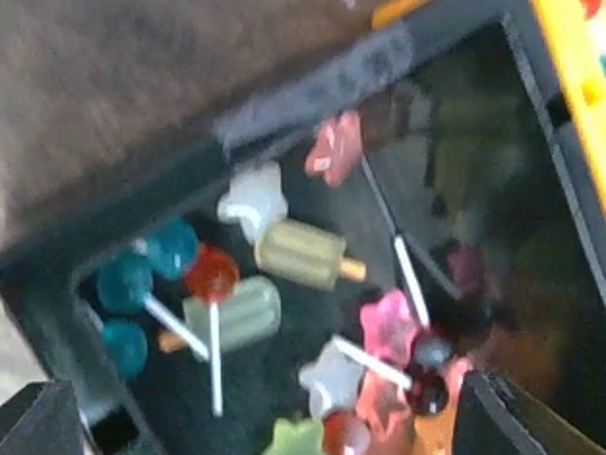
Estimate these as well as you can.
the surface at (521, 78) depth (from camera) (centimetres): 16.3
sensor-to-surface at (357, 210) distance (centimetres): 23.4
depth excess of the surface at (508, 233) over the surface at (529, 55) (centimetres): 4.3
the surface at (208, 421) camera distance (centimetres): 22.0
the surface at (283, 161) camera distance (centimetres): 21.9
